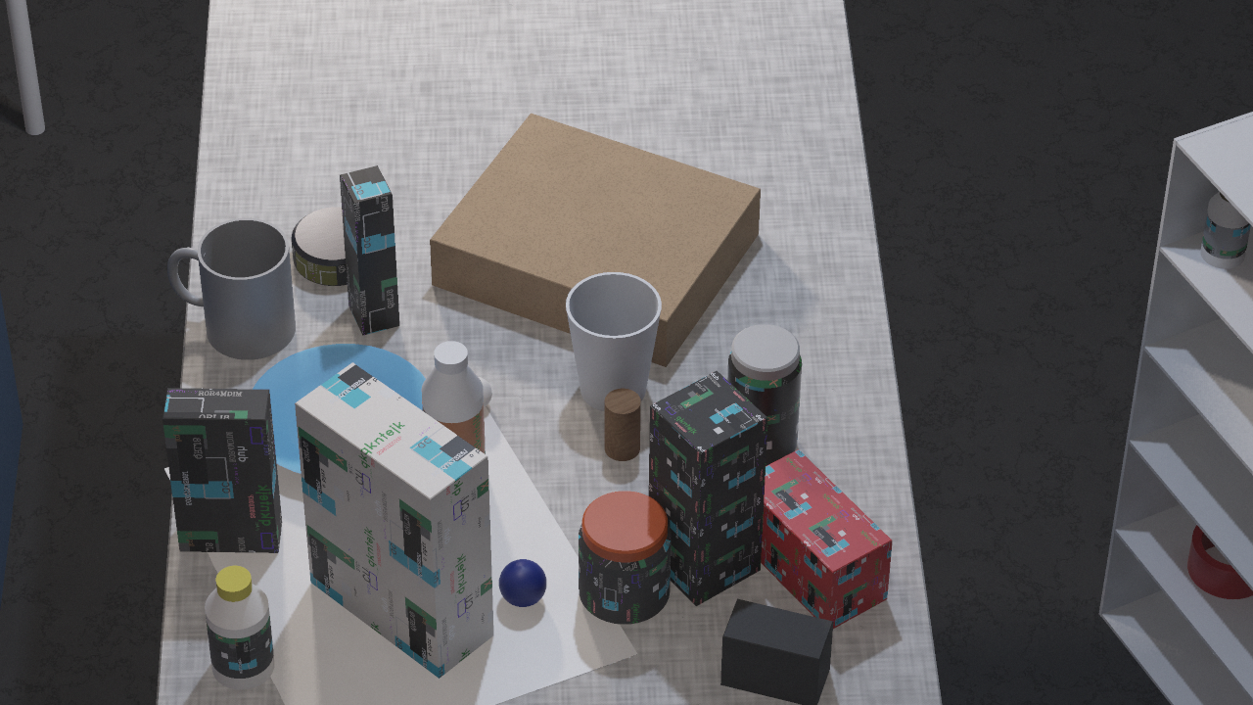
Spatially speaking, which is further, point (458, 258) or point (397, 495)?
point (458, 258)

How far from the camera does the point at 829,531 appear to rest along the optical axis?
2.968 meters

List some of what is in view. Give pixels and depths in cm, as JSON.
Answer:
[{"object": "box", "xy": [821, 542], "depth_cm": 295.8}, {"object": "cup", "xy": [613, 333], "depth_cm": 319.8}]

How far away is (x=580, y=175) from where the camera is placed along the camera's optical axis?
3329 millimetres

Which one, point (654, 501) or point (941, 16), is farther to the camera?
point (941, 16)

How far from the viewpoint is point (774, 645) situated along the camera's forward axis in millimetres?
2891

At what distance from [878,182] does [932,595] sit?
782mm

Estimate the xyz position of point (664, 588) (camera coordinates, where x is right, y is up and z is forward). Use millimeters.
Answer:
(33, -209, 2982)

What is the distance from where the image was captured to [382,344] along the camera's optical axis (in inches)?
127.79

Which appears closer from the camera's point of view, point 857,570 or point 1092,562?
point 857,570

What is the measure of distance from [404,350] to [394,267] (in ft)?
0.278

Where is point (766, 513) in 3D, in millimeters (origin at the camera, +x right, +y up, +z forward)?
(125, -143, 2994)

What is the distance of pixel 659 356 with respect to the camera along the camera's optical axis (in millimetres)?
3219

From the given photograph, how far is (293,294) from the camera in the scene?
10.810 feet

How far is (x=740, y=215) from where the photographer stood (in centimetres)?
328.8

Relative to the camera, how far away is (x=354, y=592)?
2.974m

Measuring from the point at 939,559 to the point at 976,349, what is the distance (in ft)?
1.280

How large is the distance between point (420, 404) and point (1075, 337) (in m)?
1.628
